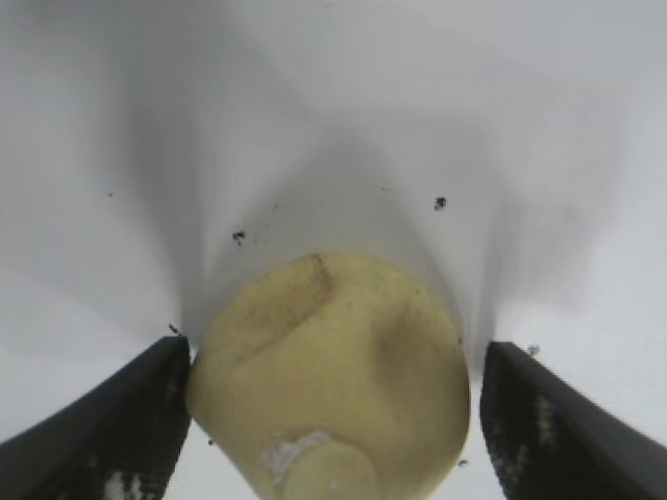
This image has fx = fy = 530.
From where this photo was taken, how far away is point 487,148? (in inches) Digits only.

4.6

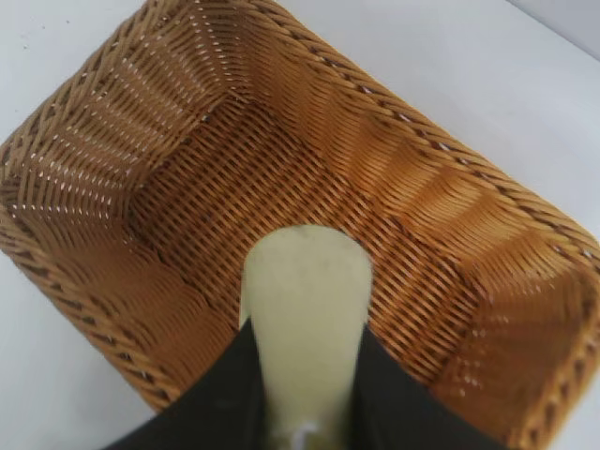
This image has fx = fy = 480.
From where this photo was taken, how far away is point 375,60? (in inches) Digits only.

14.0

